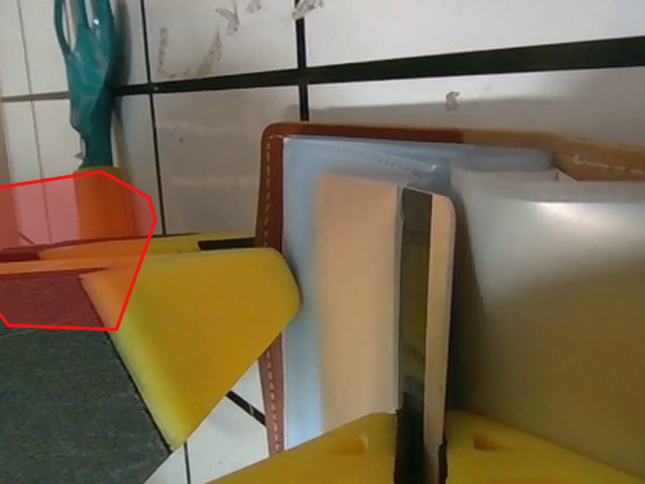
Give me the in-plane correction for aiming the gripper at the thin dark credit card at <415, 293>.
Left 0.001 m and up 0.026 m
